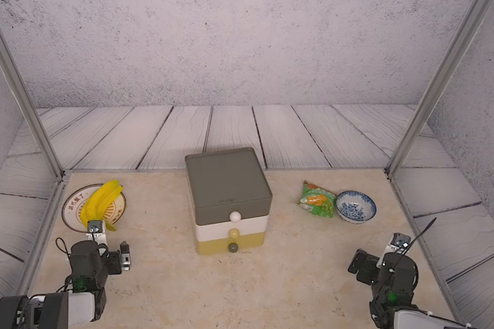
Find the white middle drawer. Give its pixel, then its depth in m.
(248, 226), 0.945 m
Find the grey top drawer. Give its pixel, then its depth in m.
(227, 185), 0.911 m
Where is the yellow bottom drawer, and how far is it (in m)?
(234, 244), 0.998 m
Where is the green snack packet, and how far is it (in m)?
(317, 200), 1.083 m
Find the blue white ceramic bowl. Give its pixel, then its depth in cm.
(351, 205), 111.7 cm
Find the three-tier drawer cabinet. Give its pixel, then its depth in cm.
(230, 191), 89.6 cm
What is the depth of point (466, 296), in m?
0.93
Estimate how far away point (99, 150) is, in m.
1.21
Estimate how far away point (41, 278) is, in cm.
98.1
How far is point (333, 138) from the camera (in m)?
1.18
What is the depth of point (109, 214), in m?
1.11
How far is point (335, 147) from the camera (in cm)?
121.0
